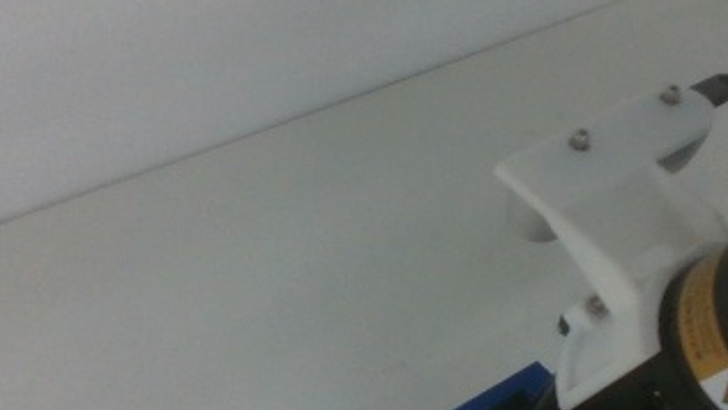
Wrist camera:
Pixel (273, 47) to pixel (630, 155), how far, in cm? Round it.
41 cm.
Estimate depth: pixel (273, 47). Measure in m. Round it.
0.70 m.
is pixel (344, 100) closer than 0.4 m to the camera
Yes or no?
No.
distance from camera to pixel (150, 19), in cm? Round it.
63 cm.
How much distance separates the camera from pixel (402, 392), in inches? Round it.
24 in.
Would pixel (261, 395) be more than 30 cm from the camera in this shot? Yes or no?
Yes.
